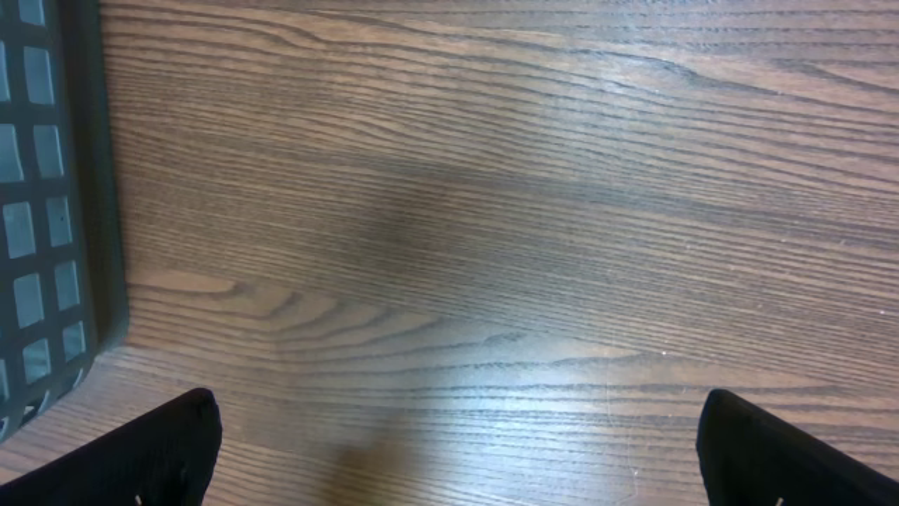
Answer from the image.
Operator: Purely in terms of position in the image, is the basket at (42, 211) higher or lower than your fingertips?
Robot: Higher.
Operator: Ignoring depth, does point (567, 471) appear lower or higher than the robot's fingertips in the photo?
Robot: Lower.
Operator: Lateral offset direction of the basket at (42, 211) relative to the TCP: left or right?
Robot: Left.
